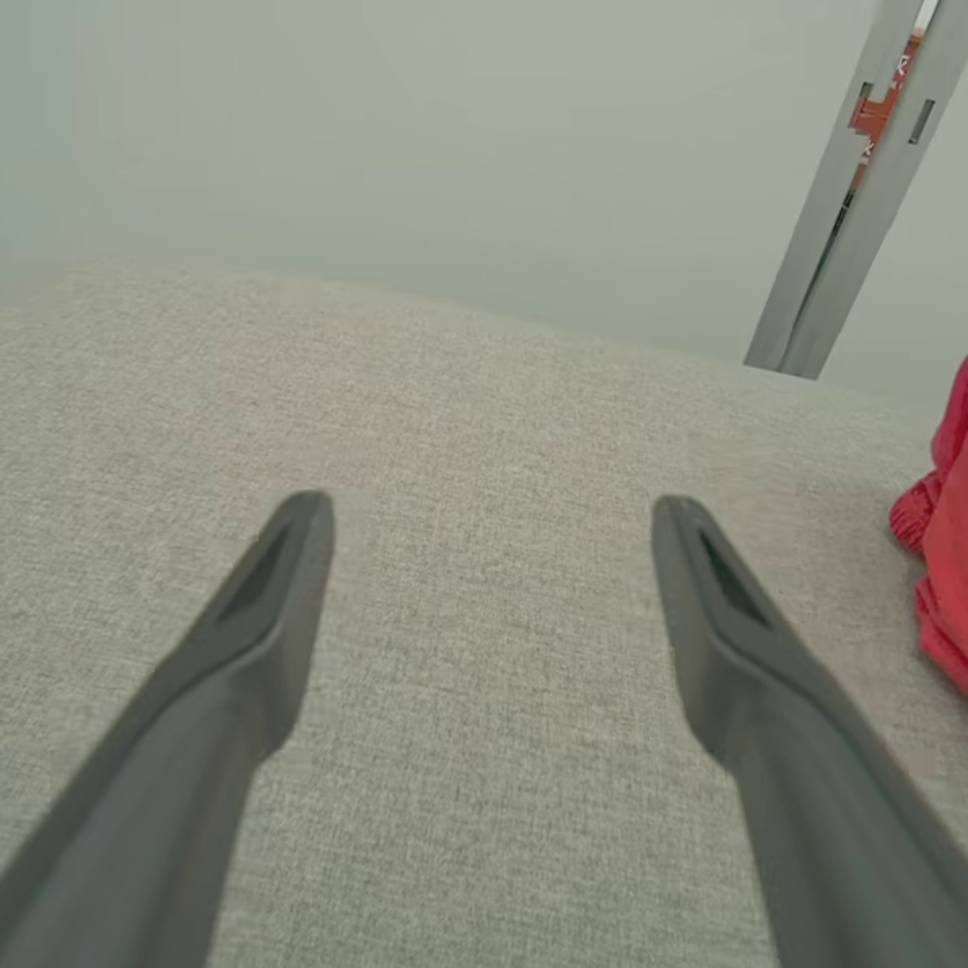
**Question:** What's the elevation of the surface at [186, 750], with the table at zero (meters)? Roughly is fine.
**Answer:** Its height is 0.12m.

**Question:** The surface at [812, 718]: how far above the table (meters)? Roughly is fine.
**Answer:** It's 0.13m up.

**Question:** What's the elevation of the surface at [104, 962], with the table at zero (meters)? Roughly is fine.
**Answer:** It's 0.12m up.

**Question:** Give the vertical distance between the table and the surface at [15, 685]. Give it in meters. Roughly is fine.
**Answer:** It's 0.00m up.

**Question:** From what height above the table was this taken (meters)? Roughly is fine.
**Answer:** The camera is at 0.19m.

